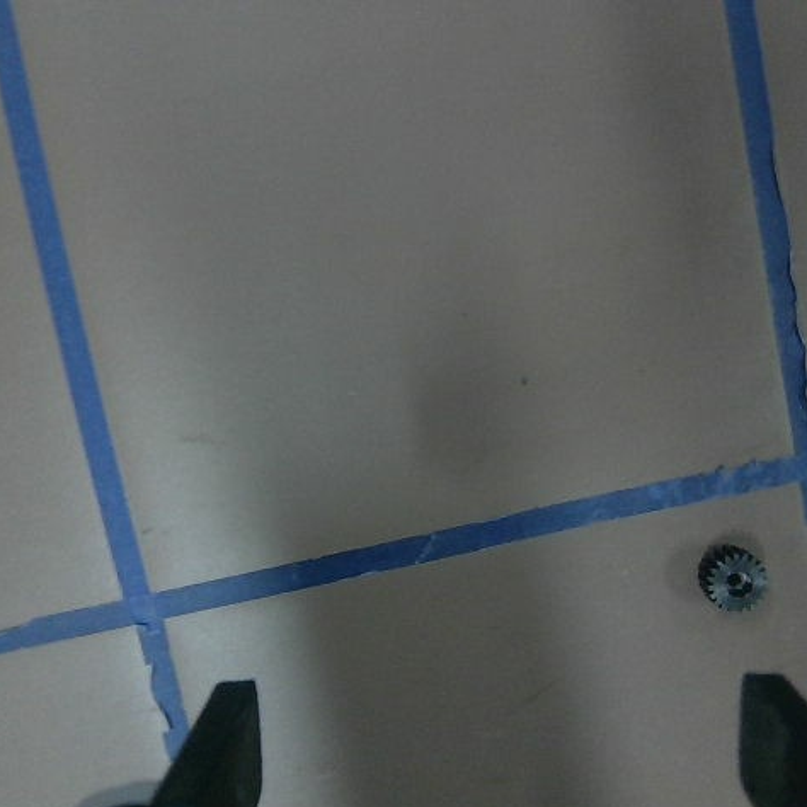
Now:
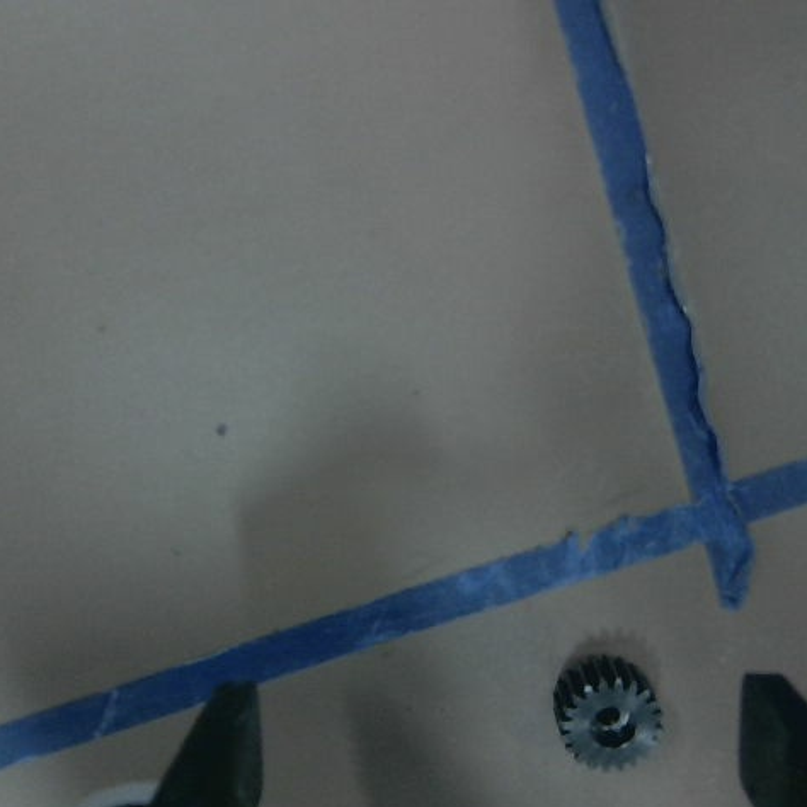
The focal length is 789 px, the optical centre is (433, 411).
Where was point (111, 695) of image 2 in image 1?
[430, 537]
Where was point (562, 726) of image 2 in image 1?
[704, 585]
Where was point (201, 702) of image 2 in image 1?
[484, 548]
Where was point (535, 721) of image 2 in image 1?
[688, 580]
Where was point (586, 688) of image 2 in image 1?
[719, 564]
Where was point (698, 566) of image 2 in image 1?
[795, 496]
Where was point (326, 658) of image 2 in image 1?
[563, 528]
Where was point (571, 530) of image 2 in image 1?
[721, 465]
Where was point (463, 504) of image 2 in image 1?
[659, 442]
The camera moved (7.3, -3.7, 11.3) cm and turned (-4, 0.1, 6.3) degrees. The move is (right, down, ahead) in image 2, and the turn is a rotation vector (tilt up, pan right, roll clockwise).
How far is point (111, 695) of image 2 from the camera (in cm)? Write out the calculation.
Same point in image 1: (430, 537)
Lens distortion: small
With the camera's turn undone = (430, 537) rotated by (4, -0.1, -6.3) degrees = (439, 481)
Disparity in x = 439 - 111 = 328 px
Pixels from centre = 439 - 433 = 6 px
Depth = (focal length * move right - pixels from centre * move ahead) / disparity = (789 * 7.3 - 6 * 11.3) / 328 = (5759.7 - 67.8) / 328 = 5691.9 / 328 = 17.4 cm
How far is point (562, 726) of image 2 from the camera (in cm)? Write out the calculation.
Same point in image 1: (704, 585)
Lens distortion: small
With the camera's turn undone = (704, 585) rotated by (4, -0.1, -6.3) degrees = (714, 498)
Disparity in y = 498 - 726 = -228 px
Pixels from centre = 498 - 411 = 87 px
Depth = (focal length * move down - pixels from centre * move ahead) / disparity = (789 * (-3.7) - 87 * 11.3) / (-228) = (-2919.3 - 983.1) / (-228) = -3902.4 / (-228) = 17.1 cm
